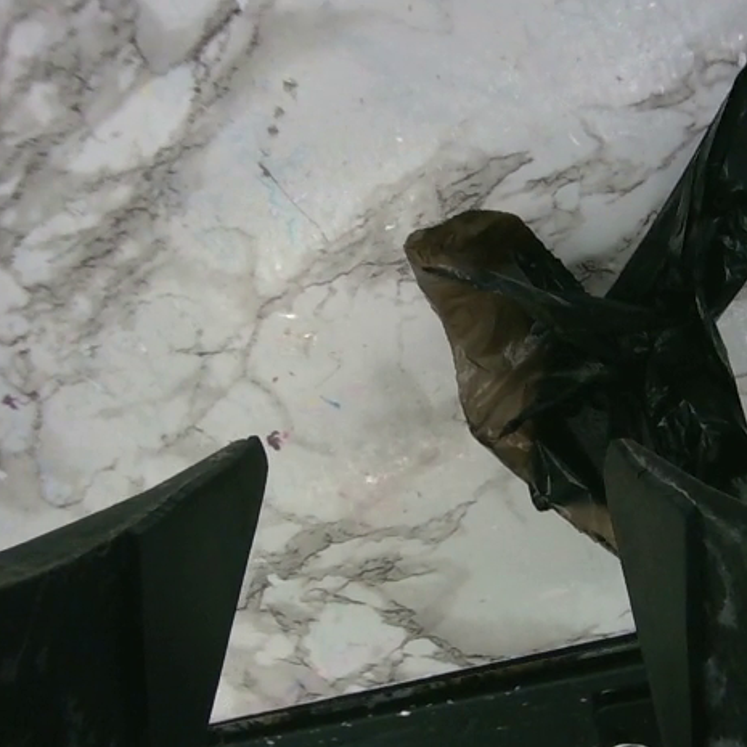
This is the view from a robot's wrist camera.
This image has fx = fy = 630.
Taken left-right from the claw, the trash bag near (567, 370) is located 0.04 m right.
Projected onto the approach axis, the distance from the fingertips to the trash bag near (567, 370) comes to 0.06 m.
